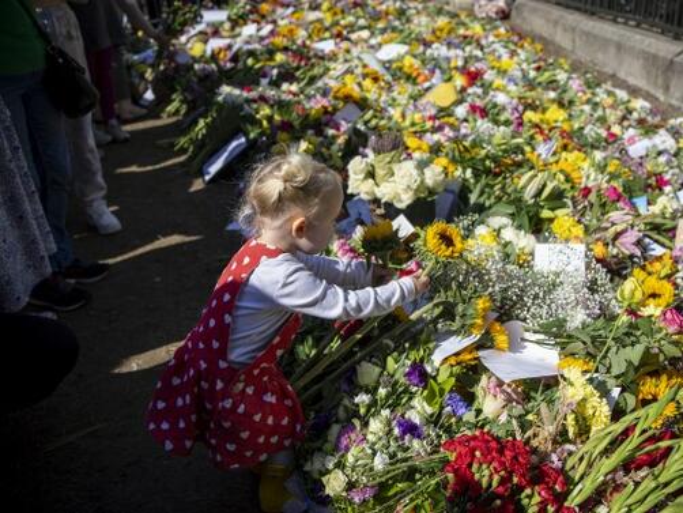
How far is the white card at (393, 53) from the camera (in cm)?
598.0
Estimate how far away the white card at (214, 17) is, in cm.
760.9
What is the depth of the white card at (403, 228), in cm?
262.9
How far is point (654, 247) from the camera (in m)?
2.763
